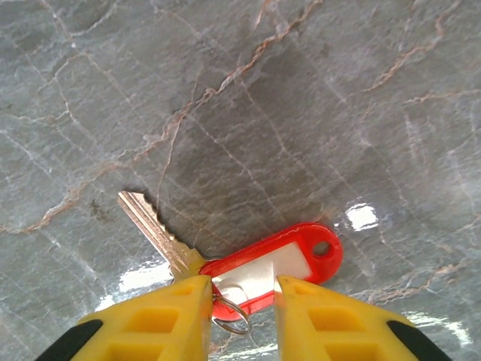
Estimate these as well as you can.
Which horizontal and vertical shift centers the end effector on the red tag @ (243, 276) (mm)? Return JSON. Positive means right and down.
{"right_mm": -1, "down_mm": -3}
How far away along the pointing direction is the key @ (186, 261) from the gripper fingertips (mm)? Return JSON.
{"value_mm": 6}
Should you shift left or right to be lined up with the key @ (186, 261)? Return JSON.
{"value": "left"}
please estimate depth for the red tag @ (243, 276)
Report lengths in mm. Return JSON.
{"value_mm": 94}
